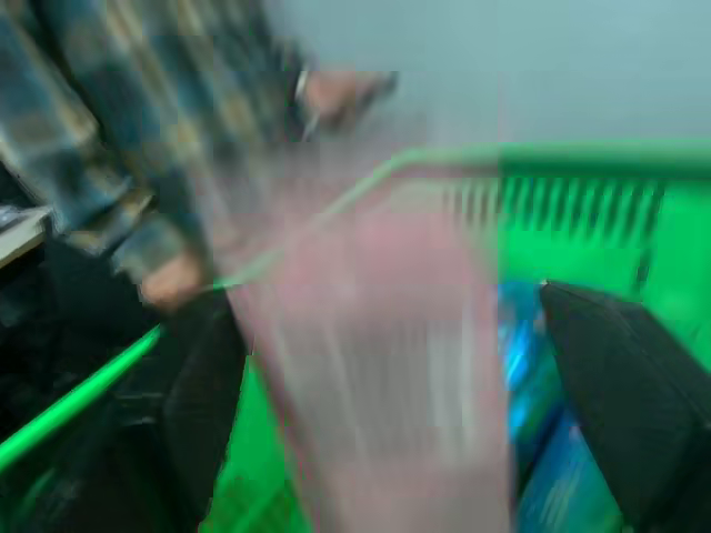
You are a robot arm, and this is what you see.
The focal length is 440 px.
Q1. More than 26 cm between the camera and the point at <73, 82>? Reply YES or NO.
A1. YES

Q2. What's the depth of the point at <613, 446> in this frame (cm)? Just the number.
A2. 7.5

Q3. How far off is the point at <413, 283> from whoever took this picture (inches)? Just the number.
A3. 3.6

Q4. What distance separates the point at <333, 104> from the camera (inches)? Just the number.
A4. 29.2

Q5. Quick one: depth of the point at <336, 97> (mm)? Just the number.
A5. 743

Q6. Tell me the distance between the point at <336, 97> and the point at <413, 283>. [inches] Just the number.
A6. 28.1

